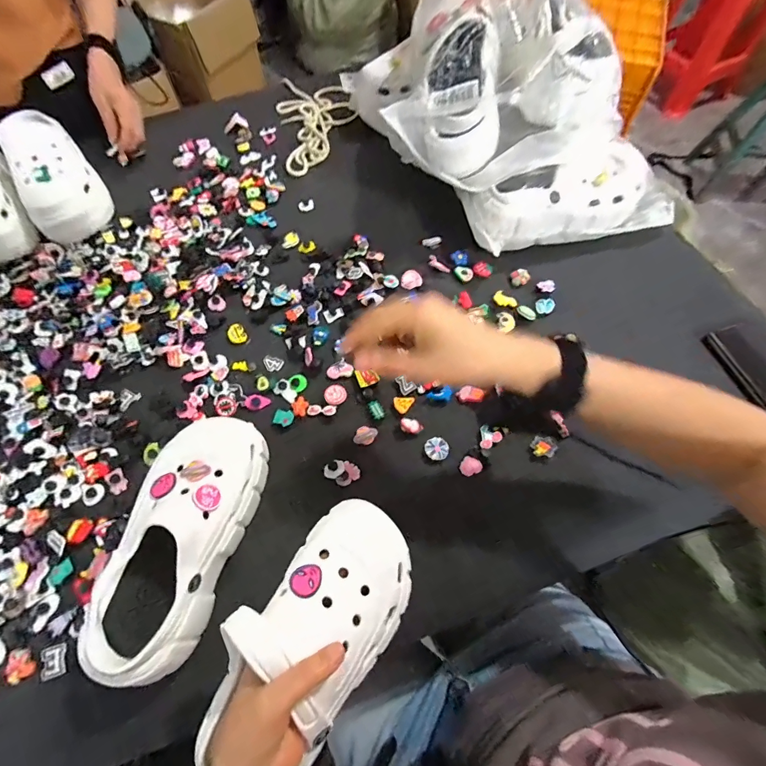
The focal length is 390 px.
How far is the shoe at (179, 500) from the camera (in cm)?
36.2
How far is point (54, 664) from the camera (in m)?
0.358
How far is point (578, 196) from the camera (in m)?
0.473
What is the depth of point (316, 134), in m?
0.694
